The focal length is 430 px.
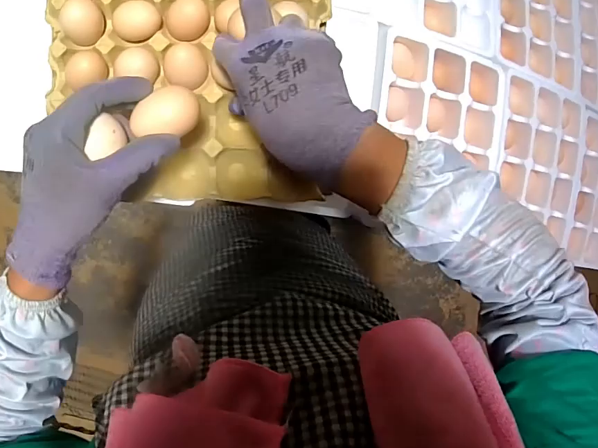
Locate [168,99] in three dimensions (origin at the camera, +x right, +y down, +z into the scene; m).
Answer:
(-0.087, -0.086, 0.274)

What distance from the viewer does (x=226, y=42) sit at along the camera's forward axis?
296 millimetres

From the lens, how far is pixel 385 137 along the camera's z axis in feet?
0.925

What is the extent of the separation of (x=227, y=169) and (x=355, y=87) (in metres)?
0.185

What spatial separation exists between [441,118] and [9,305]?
1.705ft

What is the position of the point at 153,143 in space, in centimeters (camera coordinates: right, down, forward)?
(-9.6, -5.4, 26.8)

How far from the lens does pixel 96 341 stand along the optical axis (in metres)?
1.370

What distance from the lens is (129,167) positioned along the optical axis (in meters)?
0.258

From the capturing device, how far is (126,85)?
250 millimetres

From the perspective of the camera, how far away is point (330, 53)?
0.275m

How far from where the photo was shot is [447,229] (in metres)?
0.272

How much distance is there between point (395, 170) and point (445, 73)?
331 millimetres

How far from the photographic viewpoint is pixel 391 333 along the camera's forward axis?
0.866ft

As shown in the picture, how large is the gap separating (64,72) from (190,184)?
16.2 cm

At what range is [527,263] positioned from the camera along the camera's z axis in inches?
10.60

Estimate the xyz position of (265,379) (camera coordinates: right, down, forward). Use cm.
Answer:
(-1.6, 9.2, 24.2)
